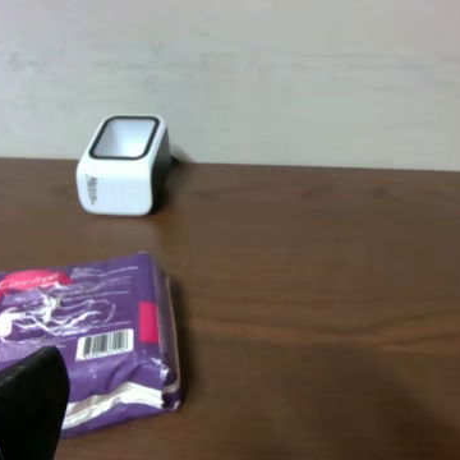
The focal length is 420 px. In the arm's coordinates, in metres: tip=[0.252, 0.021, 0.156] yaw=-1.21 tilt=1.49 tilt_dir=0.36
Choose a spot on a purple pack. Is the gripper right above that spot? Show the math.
Purple pack: at (90, 308)
Spot straight below the gripper: below the image
Offset right in the image ≈ -0.117 m
Offset up in the image ≈ 0.141 m
Image right, in the arm's axes = (cos(yaw), sin(yaw)) = (cos(-1.21), sin(-1.21)) = (0.353, -0.936)
Image up, in the arm's axes = (-sin(yaw), cos(yaw)) = (0.936, 0.353)
Move = offset right * image right + offset up * image up = -0.117 * (0.353, -0.936) + 0.141 * (0.936, 0.353) = (0.091, 0.159) m
Target = tip + move = (0.252, 0.021) + (0.091, 0.159) = (0.343, 0.180) m
Distance to move = sqrt(0.091^2 + 0.159^2) = 0.183 m
Lined up (within 0.02 m)? 0.183 >= 0.02, so no
